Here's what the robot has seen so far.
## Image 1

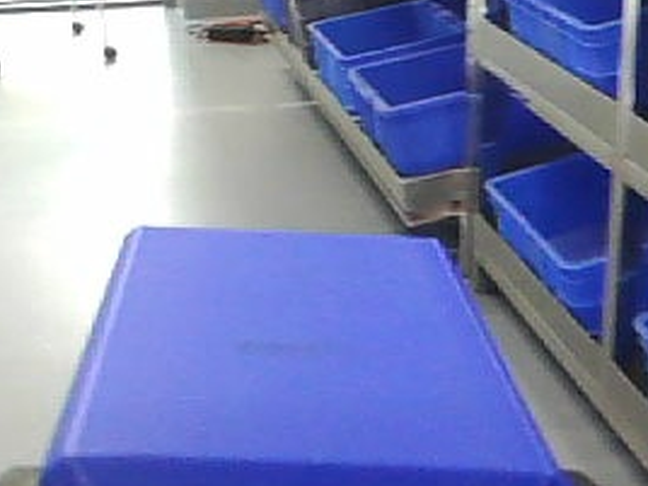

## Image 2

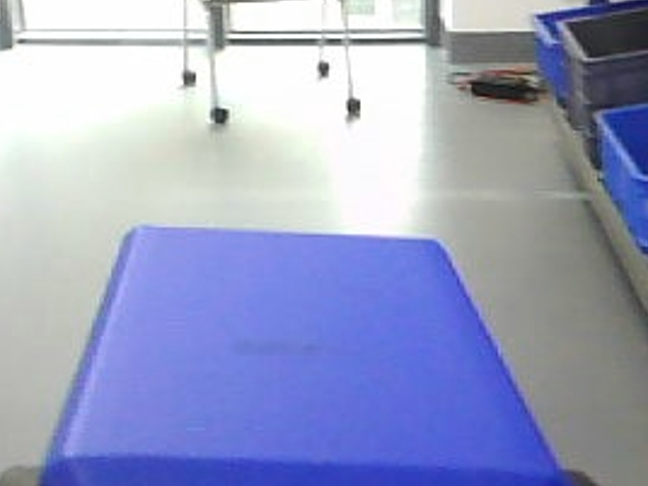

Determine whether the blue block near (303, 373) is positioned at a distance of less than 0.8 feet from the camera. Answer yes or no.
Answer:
Yes
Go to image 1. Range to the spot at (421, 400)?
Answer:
0.4 feet
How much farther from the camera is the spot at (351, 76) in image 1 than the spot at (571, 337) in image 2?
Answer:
1.6 feet
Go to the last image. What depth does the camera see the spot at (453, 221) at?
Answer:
9.6 feet
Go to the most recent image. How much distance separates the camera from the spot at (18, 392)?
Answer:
7.2 feet
